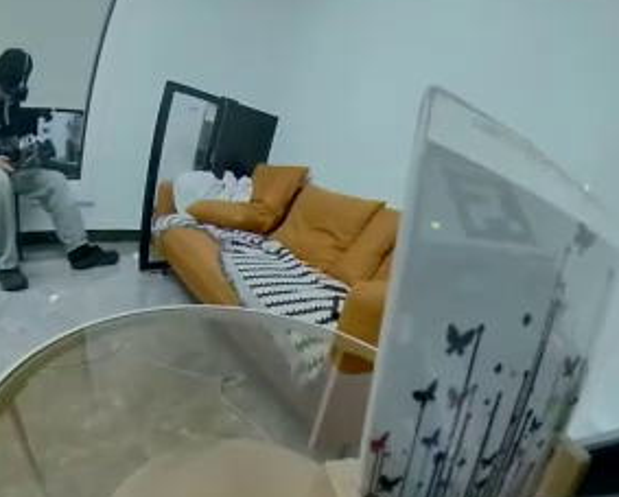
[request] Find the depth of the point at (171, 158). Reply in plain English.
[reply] Around 1.82 metres.
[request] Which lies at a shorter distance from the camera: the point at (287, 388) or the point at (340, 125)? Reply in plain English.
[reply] The point at (287, 388) is closer.
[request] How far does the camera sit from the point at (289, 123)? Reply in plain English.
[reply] About 2.03 metres.
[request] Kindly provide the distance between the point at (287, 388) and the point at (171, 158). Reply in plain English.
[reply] It's about 1.61 metres.
